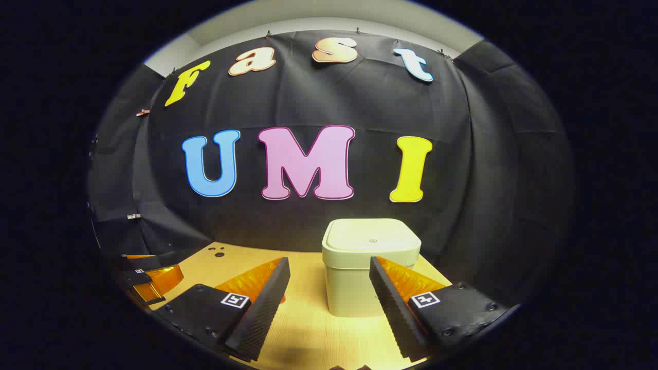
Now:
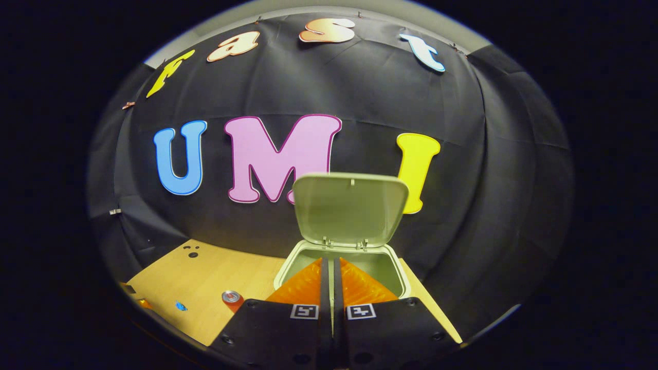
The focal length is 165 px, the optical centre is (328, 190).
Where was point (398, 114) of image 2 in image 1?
[397, 122]
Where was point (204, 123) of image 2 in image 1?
[238, 132]
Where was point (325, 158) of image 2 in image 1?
[343, 159]
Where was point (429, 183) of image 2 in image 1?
[426, 175]
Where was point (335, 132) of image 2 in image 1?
[350, 139]
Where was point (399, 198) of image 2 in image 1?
moved
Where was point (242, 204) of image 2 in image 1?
[274, 201]
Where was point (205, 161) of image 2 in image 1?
[238, 165]
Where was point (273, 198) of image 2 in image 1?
[302, 194]
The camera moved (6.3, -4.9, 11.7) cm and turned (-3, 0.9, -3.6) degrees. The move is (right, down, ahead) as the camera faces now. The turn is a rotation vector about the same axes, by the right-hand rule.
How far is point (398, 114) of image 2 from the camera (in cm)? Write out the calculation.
Same point in image 1: (397, 122)
Lens distortion: too large to triangulate
Estimated depth ≈ 41.0 cm
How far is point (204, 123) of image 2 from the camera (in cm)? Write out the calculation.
Same point in image 1: (238, 132)
Lens distortion: too large to triangulate
Estimated depth ≈ 37.5 cm
